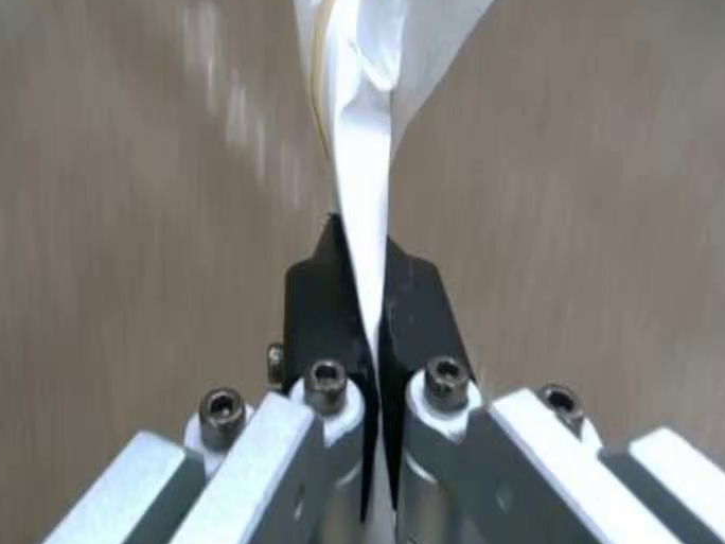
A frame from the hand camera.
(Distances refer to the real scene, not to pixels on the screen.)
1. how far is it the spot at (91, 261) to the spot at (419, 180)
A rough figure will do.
~27 cm
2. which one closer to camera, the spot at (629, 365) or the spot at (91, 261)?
the spot at (91, 261)
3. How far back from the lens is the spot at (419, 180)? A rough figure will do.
~46 cm
